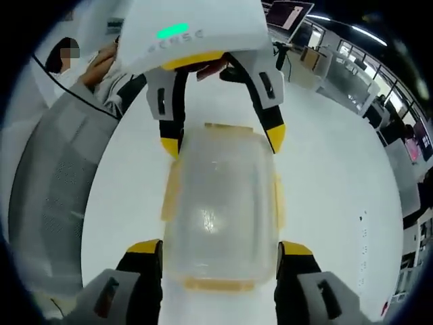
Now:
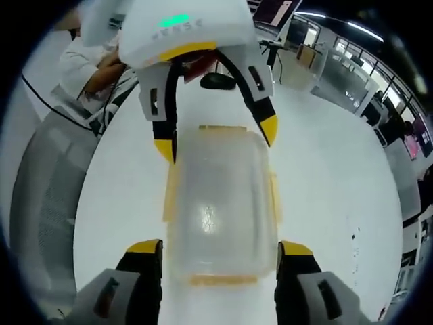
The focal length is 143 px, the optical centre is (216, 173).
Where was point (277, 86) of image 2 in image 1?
[287, 84]
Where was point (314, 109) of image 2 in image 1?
[322, 106]
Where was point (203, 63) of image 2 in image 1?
moved
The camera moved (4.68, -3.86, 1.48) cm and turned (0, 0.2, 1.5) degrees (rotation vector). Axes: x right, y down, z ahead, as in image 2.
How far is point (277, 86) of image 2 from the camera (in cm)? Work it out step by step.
In image 1: (287, 84)
Lens distortion: too large to triangulate
Depth by eye ≈ 38.7 cm
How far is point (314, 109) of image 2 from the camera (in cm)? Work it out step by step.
In image 1: (322, 106)
Lens distortion: too large to triangulate
Depth by eye ≈ 34.9 cm
